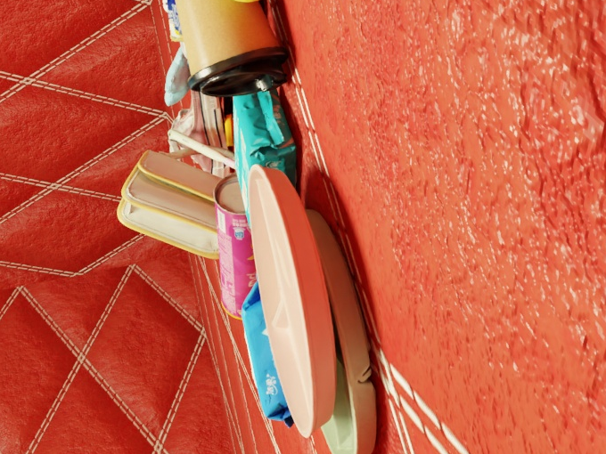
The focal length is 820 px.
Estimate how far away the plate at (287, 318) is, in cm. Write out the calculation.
Edges: (272, 168), (318, 429)
True size across the line of sight ≈ 22.5 cm
Size in pixels = √((318 - 272)² + (429 - 168)²) = 265 px
Depth = focal length × true size / size in pixels = 820 × 22.5 / 265 = 69.6 cm
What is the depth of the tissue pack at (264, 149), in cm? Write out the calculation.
Edges: (275, 89), (248, 222)
True size across the line of sight ≈ 13.3 cm
Size in pixels = √((275 - 248)² + (222 - 89)²) = 136 px
Depth = focal length × true size / size in pixels = 820 × 13.3 / 136 = 80.2 cm
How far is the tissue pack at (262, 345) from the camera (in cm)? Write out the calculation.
Edges: (253, 285), (289, 427)
True size across the line of sight ≈ 15.4 cm
Size in pixels = √((289 - 253)² + (427 - 285)²) = 146 px
Depth = focal length × true size / size in pixels = 820 × 15.4 / 146 = 86.5 cm
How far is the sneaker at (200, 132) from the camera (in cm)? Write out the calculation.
Edges: (194, 91), (204, 170)
True size across the line of sight ≈ 12.3 cm
Size in pixels = √((204 - 194)² + (170 - 91)²) = 80 px
Depth = focal length × true size / size in pixels = 820 × 12.3 / 80 = 126.1 cm
